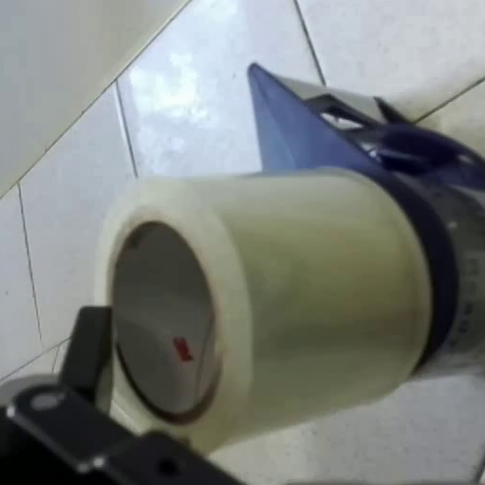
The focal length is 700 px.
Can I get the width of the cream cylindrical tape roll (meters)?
0.068 meters.
